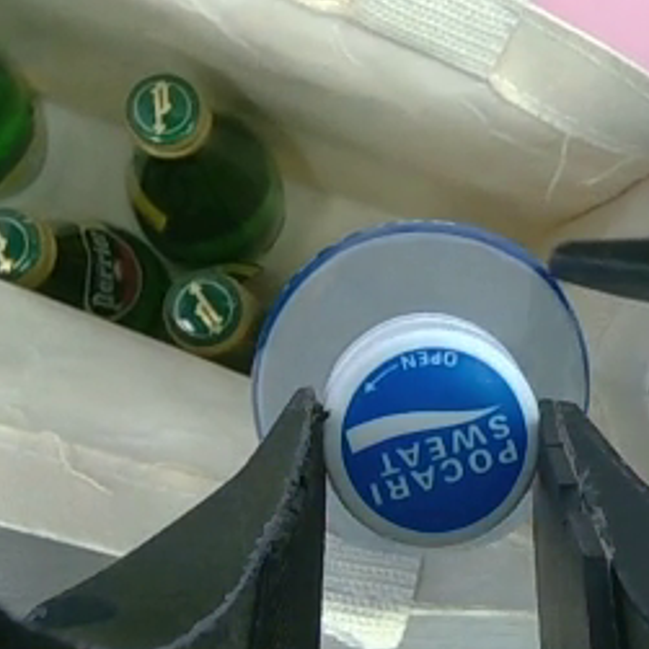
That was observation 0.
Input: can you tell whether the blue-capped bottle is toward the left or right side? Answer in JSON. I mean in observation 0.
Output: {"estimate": "right"}
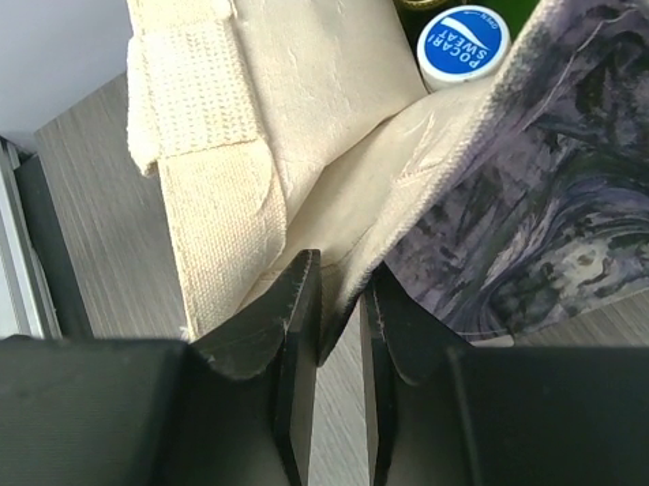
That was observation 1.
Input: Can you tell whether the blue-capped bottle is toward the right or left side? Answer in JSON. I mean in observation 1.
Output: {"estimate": "right"}
